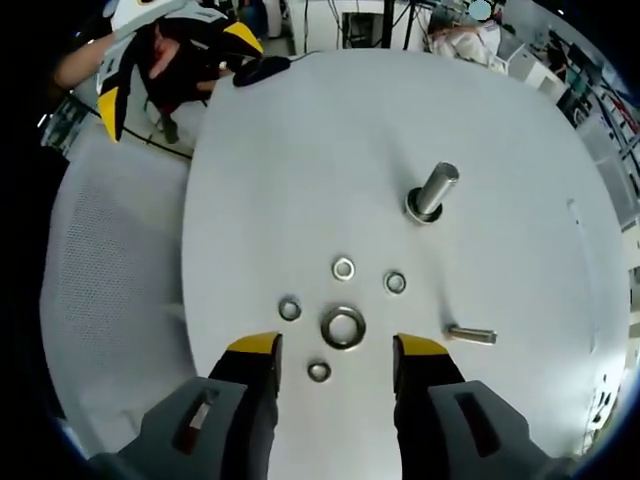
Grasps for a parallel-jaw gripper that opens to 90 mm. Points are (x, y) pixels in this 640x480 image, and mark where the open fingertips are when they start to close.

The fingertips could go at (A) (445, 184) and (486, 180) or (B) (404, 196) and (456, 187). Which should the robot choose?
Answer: B

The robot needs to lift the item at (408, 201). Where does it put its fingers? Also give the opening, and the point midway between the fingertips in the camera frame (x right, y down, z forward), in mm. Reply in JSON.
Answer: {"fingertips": [[412, 179], [453, 210]], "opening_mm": 41, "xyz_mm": [81, -38, 146]}

